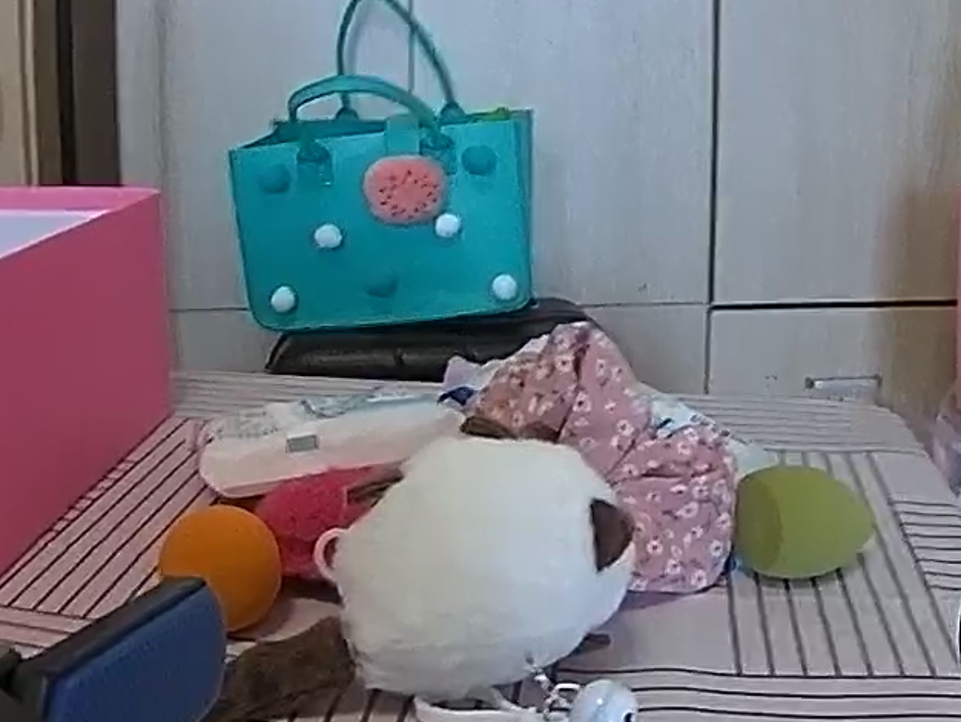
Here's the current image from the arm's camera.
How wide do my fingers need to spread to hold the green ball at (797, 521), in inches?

Approximately 1.9 in.

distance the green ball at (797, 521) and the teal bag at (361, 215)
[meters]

It's about 0.823 m.

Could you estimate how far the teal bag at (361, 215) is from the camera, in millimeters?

The teal bag at (361, 215) sits about 1126 mm away.

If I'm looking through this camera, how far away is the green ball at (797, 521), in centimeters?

Roughly 38.0 cm.

